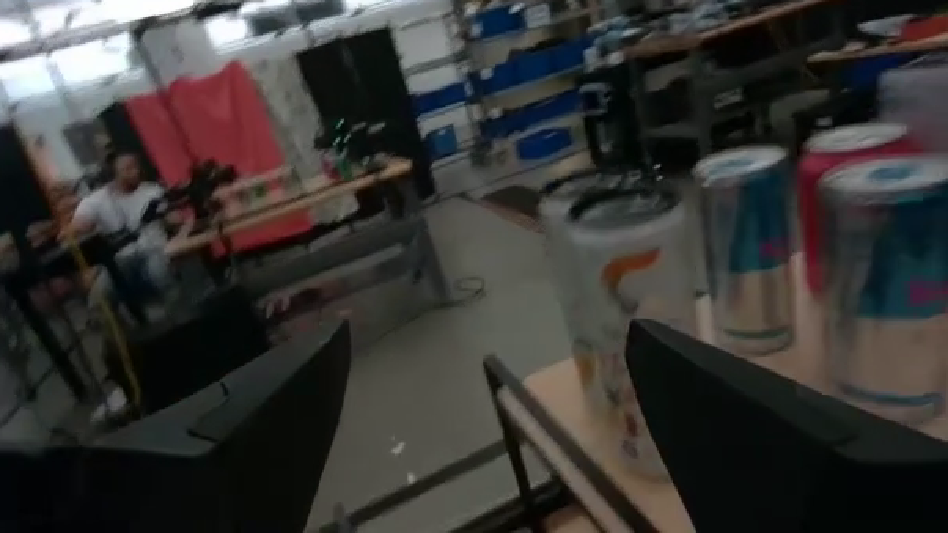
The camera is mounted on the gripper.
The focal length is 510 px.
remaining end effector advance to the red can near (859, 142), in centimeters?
25.6 cm
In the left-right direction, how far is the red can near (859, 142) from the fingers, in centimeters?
27.1 cm right
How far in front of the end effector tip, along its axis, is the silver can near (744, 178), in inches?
8.7 in
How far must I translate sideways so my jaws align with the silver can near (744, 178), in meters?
0.176 m right
